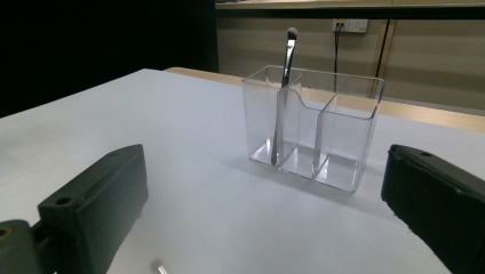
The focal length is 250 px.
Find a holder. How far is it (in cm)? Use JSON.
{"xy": [310, 117], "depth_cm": 22.9}
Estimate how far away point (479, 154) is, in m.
0.281
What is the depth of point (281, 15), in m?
1.106
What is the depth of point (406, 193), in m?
0.072
